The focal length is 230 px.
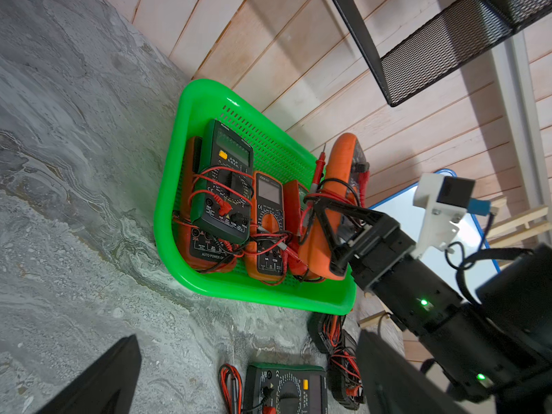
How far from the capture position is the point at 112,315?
0.741ft

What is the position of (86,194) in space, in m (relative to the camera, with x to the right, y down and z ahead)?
(-0.215, -0.014, 0.239)

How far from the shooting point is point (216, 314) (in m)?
0.318

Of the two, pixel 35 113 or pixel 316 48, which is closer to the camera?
pixel 35 113

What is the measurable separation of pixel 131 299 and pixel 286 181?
33.6 cm

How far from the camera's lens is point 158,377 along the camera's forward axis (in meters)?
0.242

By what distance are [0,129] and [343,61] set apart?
17.96 inches

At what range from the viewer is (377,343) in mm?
86

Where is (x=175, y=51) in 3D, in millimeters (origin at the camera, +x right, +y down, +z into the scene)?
(-179, -257, 396)

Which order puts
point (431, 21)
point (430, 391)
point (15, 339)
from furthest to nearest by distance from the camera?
point (431, 21) > point (15, 339) > point (430, 391)

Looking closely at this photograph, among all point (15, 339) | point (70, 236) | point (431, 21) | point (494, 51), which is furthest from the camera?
point (494, 51)

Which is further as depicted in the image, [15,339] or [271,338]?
[271,338]

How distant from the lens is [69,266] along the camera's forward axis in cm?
21.0

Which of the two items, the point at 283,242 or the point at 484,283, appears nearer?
the point at 484,283

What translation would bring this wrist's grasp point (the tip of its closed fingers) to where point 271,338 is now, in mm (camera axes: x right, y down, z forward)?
(2, 151, 285)

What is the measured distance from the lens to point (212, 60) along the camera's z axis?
1.328ft

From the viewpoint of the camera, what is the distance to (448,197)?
0.777ft

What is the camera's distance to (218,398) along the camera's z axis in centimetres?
28.5

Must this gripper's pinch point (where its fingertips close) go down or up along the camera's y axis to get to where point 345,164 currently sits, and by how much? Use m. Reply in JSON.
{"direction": "up", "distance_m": 0.100}

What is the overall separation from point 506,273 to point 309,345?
332mm

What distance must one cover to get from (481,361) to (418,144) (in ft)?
1.360

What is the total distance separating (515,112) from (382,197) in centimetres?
27.3

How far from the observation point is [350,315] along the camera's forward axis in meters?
0.578

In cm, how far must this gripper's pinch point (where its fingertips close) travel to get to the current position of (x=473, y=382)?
19.8

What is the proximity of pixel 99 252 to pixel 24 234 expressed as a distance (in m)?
0.064

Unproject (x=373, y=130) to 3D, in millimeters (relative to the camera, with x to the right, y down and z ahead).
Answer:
(190, -142, 494)

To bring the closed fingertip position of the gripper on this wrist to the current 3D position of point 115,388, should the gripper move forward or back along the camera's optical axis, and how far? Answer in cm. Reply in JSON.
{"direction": "back", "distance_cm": 2.4}
